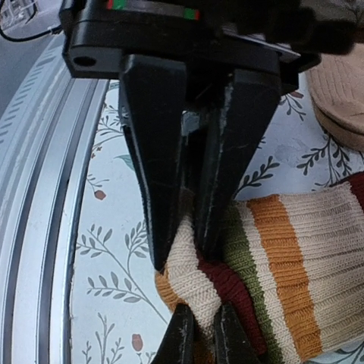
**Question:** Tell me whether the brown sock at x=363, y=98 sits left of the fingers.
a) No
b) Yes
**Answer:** a

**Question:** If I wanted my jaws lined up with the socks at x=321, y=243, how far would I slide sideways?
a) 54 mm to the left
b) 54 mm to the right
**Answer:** b

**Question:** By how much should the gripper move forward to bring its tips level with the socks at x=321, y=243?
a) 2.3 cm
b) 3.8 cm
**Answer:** a

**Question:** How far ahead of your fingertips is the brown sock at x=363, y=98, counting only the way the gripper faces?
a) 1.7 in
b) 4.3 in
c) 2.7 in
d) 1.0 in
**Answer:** b

